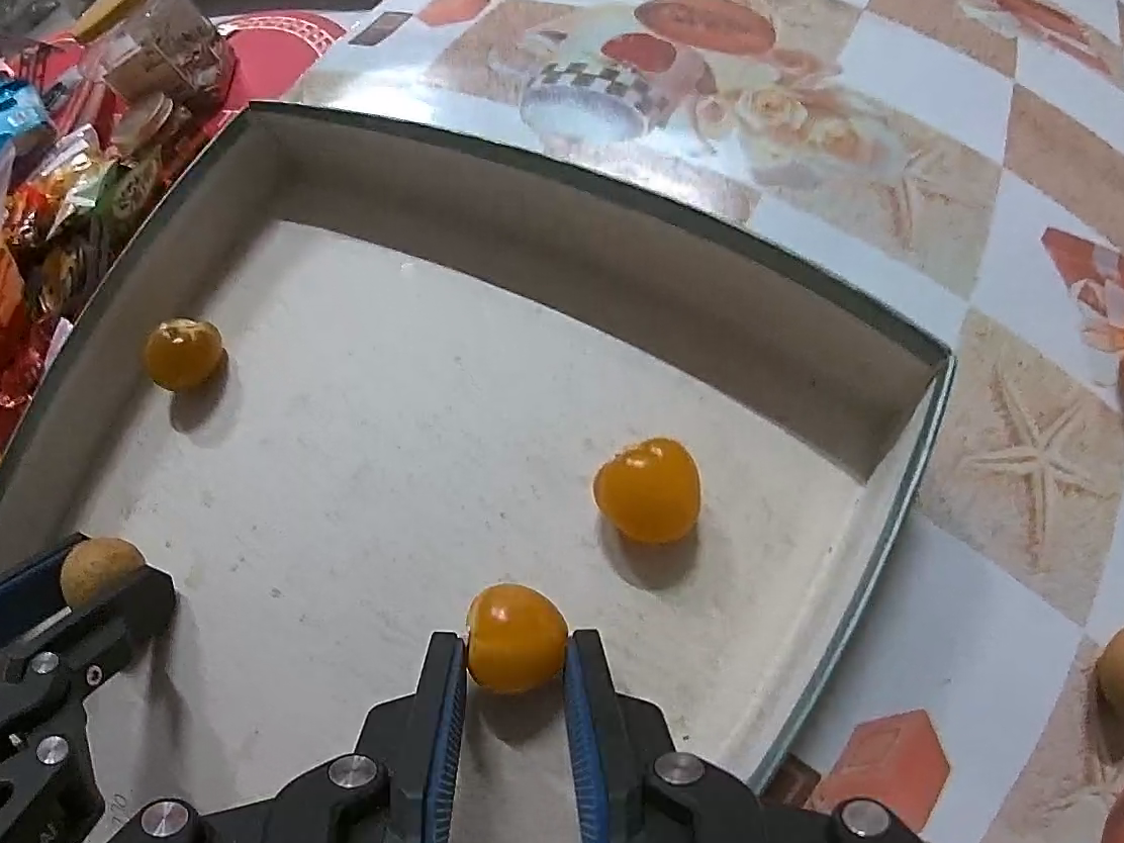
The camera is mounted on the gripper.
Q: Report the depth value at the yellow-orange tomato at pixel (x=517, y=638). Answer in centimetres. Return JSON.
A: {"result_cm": 11.1}
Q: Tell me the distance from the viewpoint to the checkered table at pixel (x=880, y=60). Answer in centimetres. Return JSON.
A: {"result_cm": 15.1}
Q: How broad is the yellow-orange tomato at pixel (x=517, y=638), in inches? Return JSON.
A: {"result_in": 0.7}
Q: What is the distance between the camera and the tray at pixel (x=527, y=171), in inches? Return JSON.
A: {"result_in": 5.2}
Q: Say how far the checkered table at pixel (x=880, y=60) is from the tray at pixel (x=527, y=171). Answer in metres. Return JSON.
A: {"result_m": 0.152}
